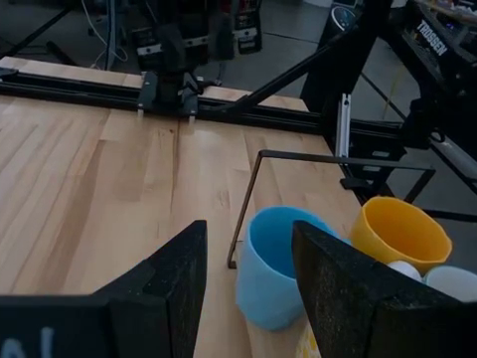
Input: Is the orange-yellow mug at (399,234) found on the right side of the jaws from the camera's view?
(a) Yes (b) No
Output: a
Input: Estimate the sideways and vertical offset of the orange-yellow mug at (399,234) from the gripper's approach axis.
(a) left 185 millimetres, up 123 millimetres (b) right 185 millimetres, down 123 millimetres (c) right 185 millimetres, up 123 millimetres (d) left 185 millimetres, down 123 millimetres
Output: b
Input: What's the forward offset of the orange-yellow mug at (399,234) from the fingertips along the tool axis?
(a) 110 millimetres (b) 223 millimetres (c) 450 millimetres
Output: b
